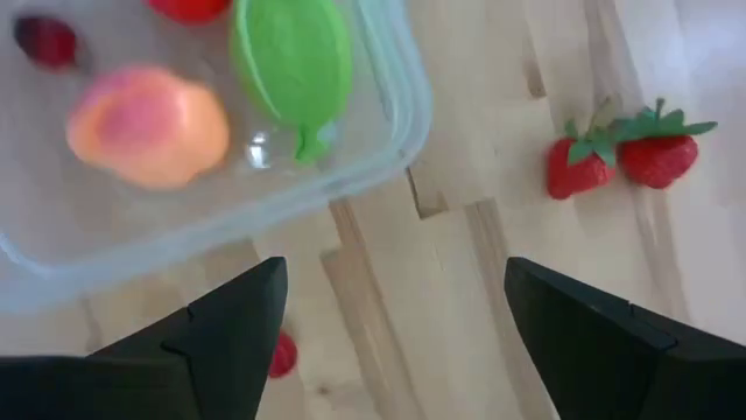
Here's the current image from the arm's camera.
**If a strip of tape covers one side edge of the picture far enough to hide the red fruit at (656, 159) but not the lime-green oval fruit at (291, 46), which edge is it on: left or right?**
Right.

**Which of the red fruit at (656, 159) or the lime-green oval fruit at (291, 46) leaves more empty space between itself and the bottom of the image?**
The lime-green oval fruit.

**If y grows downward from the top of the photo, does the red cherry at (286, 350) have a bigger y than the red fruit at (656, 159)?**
Yes.

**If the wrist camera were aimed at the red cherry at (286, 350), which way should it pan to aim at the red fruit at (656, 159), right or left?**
Right.

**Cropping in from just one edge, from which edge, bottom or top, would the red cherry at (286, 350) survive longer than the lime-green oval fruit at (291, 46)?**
Top.

